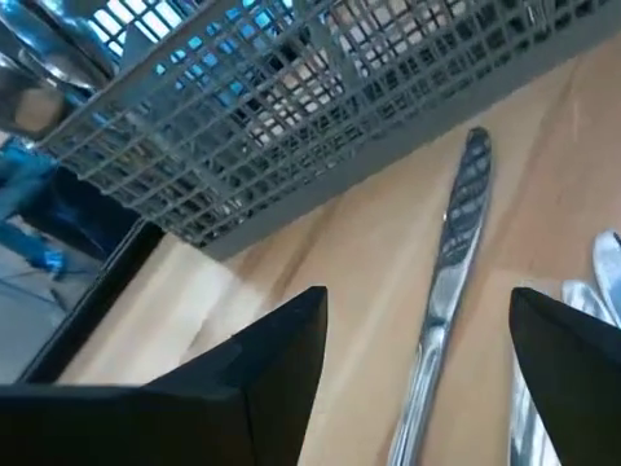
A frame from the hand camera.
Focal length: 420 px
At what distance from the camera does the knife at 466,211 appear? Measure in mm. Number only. 224
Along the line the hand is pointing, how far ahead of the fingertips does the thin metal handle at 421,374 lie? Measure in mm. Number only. 57
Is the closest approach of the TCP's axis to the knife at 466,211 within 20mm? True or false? false
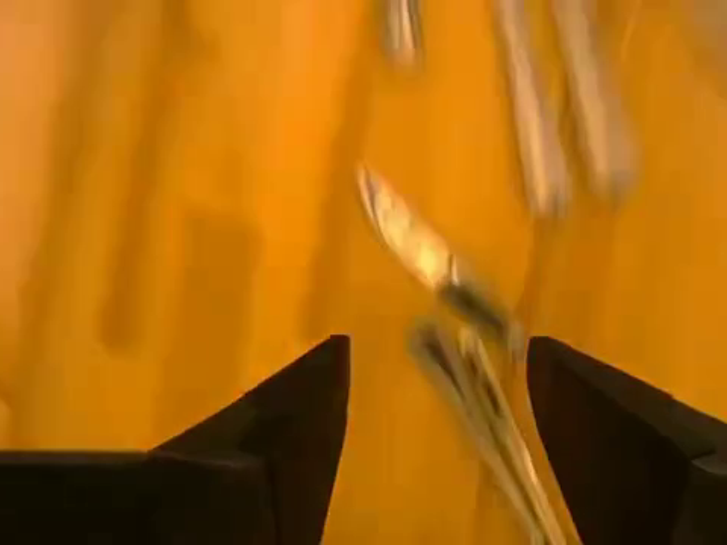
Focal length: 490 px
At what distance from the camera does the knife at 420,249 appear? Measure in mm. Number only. 250
